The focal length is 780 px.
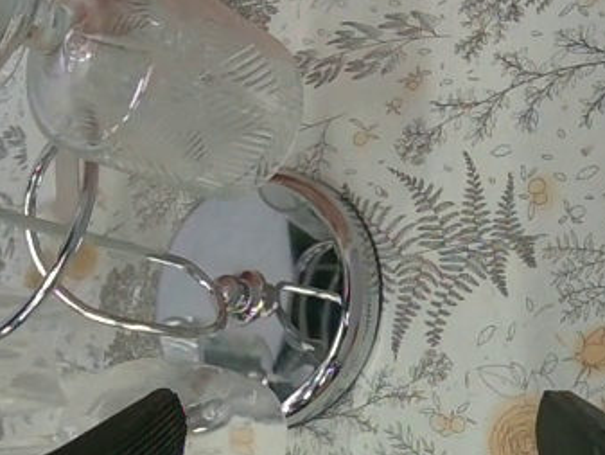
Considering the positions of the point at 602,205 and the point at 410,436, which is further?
the point at 410,436

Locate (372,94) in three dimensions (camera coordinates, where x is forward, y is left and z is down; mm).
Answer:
(438, -40, -72)

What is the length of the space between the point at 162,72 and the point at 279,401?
21.7 centimetres

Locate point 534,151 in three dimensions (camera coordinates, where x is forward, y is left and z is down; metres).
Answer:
(0.378, -0.114, -0.036)

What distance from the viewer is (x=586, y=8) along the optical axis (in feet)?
1.239

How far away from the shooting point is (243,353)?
0.419 meters

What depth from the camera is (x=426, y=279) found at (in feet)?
1.301

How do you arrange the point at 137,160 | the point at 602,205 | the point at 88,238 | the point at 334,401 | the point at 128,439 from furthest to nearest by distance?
the point at 88,238, the point at 334,401, the point at 602,205, the point at 137,160, the point at 128,439

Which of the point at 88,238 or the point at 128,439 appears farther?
the point at 88,238

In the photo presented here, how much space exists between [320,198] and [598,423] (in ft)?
1.039

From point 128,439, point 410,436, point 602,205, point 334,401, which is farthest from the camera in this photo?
point 334,401

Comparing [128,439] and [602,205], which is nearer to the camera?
[128,439]

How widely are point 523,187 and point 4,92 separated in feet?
1.405

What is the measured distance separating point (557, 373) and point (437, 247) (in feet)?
0.292

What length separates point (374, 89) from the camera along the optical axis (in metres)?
0.438

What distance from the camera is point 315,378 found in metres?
0.400

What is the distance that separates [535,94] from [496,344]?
0.125 meters

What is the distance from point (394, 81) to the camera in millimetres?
431

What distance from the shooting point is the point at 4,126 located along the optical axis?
62.1 cm

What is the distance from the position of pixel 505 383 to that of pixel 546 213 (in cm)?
8.4

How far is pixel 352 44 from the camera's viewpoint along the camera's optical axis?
1.483ft

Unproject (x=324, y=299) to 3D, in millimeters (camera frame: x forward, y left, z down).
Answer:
(404, -12, 38)

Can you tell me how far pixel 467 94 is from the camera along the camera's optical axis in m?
0.404
